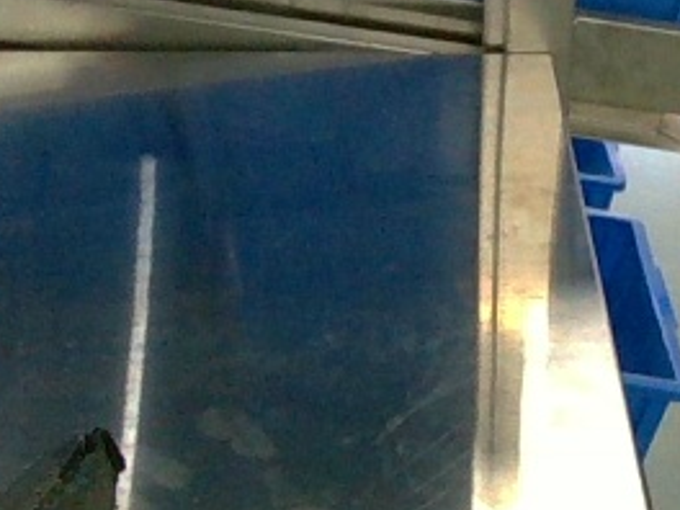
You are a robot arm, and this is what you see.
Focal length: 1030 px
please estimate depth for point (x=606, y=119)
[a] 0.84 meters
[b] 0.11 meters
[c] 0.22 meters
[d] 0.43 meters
[a] 0.84 meters
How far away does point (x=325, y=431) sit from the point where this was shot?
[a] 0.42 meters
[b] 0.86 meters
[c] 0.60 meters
[a] 0.42 meters
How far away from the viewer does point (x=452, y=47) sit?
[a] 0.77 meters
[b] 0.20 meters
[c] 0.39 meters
[a] 0.77 meters
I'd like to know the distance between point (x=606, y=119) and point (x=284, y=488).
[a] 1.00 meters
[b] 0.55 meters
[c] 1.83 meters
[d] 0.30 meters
[b] 0.55 meters
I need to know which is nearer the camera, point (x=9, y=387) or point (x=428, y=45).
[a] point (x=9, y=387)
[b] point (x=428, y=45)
[a] point (x=9, y=387)
